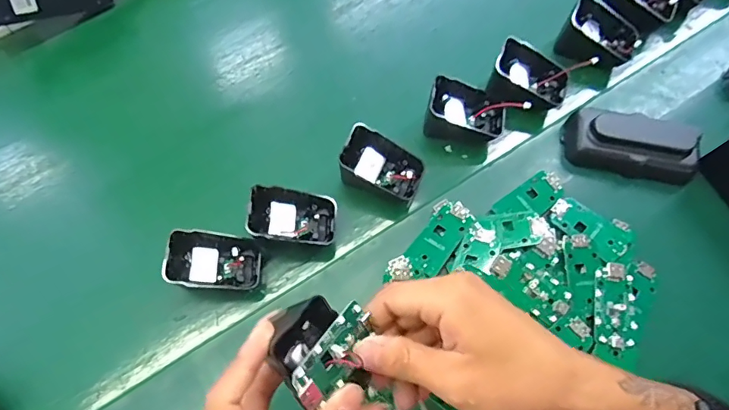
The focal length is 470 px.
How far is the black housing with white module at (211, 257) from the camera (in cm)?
36.2
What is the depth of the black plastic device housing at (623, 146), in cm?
39.4
